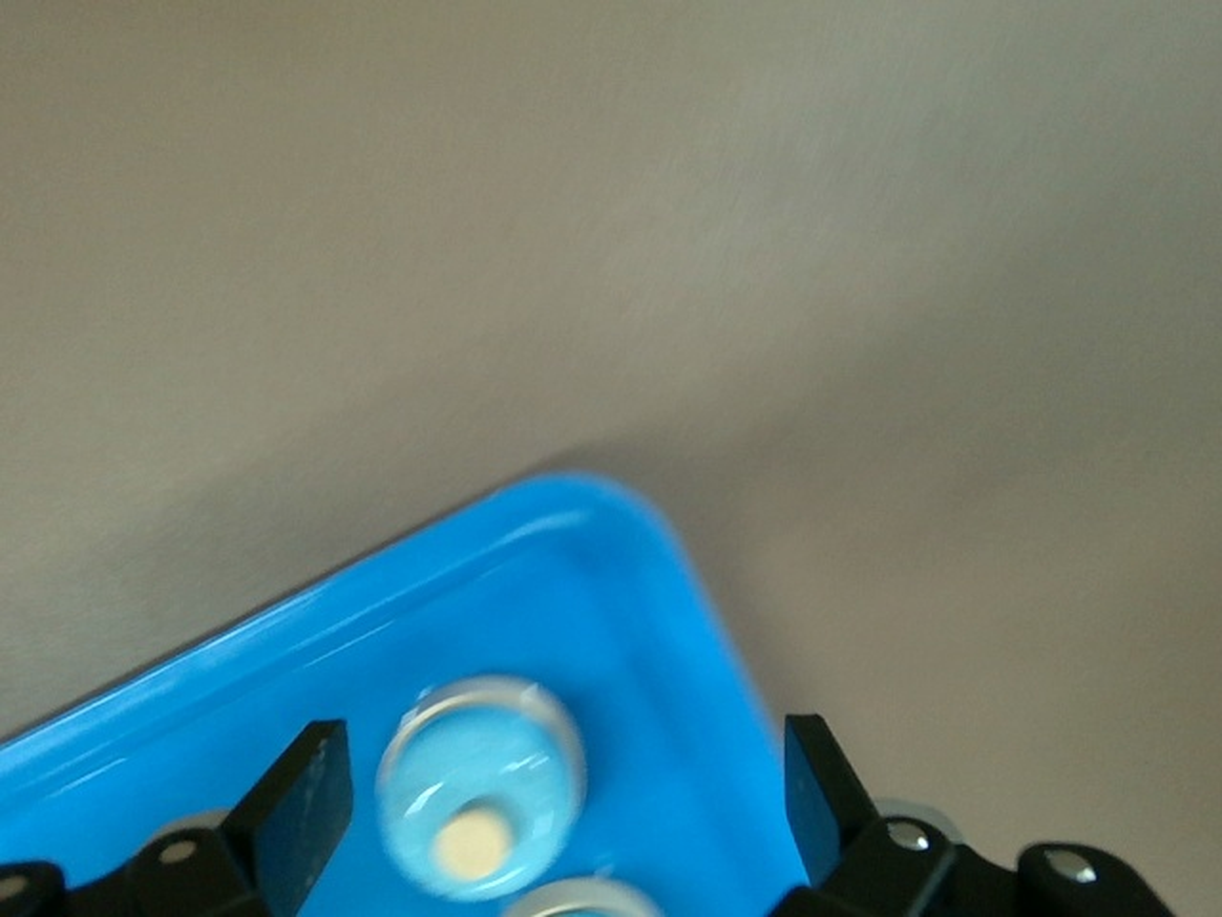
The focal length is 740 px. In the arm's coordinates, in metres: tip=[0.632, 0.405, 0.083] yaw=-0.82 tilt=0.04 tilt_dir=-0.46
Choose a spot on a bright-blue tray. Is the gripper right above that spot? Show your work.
Bright-blue tray: at (558, 583)
Spot straight below the gripper: (570, 616)
Error right in the image: about -0.003 m
Error up in the image: about 0.011 m
Image right, in the arm's axes = (cos(yaw), sin(yaw)) = (cos(-0.82), sin(-0.82)) = (0.682, -0.731)
Image up, in the arm's axes = (-sin(yaw), cos(yaw)) = (0.731, 0.682)
Move = error right * image right + error up * image up = -0.003 * (0.682, -0.731) + 0.011 * (0.731, 0.682) = (0.006, 0.010) m
Target = tip + move = (0.632, 0.405) + (0.006, 0.010) = (0.638, 0.415) m
Length of the move = sqrt(0.006^2 + 0.010^2) = 0.012 m
Lined up (within 0.02 m)? 0.012 < 0.02, so yes
